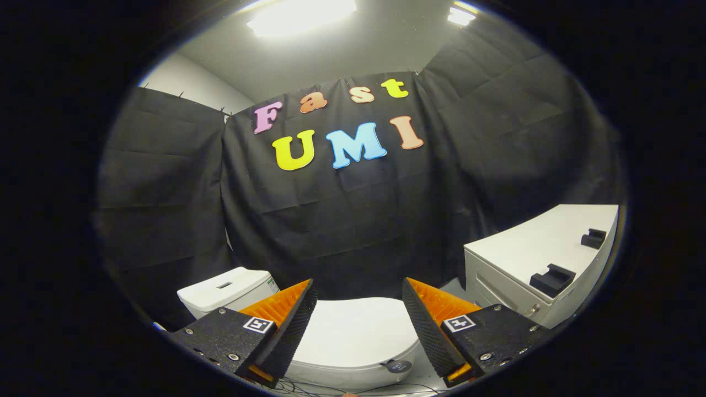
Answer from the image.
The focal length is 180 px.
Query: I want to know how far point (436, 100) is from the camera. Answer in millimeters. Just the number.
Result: 1058
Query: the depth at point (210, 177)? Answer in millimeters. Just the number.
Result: 1031
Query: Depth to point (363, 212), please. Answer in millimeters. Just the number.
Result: 1158
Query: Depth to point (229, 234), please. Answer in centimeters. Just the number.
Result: 111.0
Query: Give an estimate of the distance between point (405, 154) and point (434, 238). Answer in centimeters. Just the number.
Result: 70.3
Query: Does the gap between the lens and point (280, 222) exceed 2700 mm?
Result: no
